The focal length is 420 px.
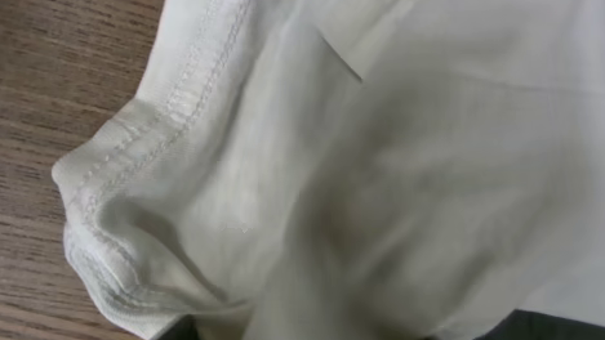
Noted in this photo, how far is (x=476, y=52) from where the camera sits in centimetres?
12.1

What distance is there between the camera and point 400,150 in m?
0.12

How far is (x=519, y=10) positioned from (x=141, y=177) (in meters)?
0.12

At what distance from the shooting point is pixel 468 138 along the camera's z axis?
0.417 ft

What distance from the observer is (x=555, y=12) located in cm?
12.1

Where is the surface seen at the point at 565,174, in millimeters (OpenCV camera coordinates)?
(85, 2, 135)

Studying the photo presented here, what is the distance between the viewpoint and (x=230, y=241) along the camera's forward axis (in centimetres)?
12.4

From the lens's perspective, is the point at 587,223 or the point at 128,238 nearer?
the point at 128,238

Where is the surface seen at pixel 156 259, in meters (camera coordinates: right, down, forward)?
(-0.042, 0.026, 0.120)

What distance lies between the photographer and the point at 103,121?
4.47 inches

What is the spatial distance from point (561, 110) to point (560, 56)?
16 millimetres

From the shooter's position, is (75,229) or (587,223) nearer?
(75,229)

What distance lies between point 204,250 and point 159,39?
6.0cm

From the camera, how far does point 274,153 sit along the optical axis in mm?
120

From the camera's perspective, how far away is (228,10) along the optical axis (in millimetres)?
108

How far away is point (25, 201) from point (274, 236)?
0.233ft

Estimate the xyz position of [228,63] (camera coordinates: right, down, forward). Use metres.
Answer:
(-0.019, -0.028, 0.111)

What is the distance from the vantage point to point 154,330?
0.12m

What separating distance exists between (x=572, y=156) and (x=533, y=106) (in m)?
0.02
